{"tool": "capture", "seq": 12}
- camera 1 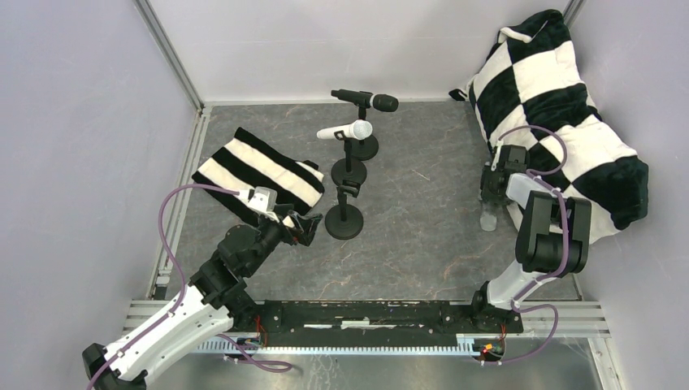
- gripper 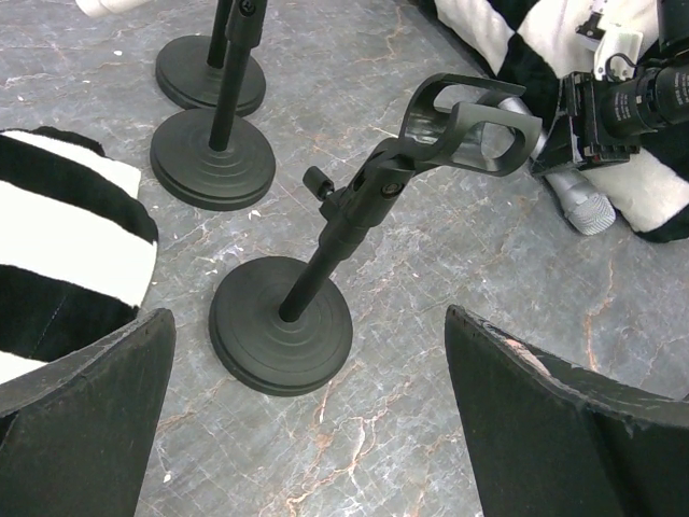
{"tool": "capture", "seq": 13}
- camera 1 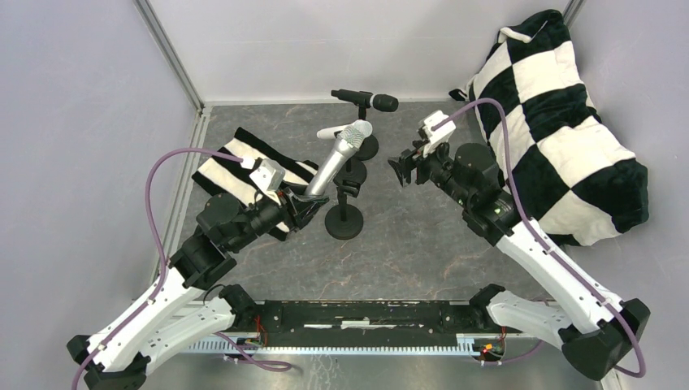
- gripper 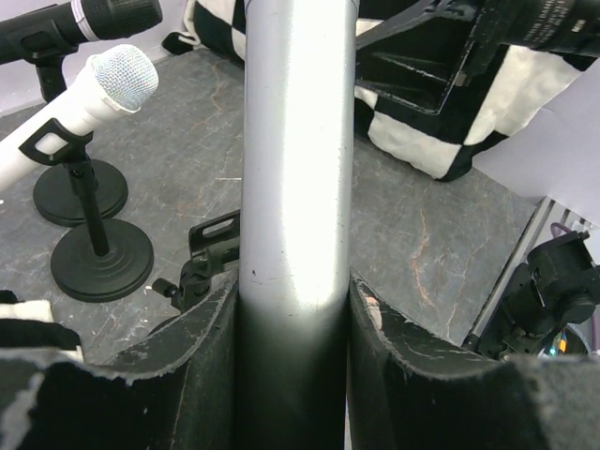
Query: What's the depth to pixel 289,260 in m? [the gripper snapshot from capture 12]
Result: 0.379
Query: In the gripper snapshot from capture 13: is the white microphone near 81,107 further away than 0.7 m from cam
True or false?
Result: False
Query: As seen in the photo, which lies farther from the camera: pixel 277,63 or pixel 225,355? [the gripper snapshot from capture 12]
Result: pixel 277,63
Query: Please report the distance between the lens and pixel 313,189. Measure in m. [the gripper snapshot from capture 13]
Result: 0.109
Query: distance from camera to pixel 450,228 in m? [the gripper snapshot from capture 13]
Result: 0.650
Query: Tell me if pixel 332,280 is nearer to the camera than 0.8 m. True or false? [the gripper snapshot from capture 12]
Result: True
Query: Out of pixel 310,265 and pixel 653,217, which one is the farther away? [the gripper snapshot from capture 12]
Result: pixel 653,217
